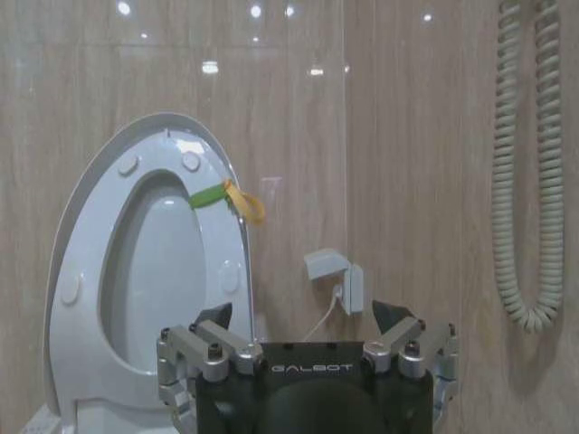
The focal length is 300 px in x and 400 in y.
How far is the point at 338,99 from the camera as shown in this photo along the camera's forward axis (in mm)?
925

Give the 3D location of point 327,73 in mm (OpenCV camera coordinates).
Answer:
(110, -348, 920)

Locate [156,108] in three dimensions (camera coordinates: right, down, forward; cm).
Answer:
(-40.6, -25.2, 86.5)

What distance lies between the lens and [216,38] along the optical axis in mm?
881

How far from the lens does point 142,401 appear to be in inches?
20.49

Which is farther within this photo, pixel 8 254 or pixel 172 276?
pixel 8 254

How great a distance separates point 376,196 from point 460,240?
302 millimetres

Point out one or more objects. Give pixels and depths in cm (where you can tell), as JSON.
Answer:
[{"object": "band", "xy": [226, 194]}, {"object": "raised lid", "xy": [90, 208], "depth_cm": 58.4}]

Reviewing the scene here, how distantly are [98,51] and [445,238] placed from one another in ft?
3.21

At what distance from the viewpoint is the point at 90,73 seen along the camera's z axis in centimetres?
84.0

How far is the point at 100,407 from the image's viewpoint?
52.6 cm

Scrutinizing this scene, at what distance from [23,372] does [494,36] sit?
3.879ft

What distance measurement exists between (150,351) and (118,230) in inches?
7.77

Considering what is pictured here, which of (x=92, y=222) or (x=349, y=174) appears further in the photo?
(x=349, y=174)

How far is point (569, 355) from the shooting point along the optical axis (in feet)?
0.80

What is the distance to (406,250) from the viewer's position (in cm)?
52.7

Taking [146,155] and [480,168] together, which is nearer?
[480,168]

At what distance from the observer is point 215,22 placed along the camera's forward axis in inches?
34.61
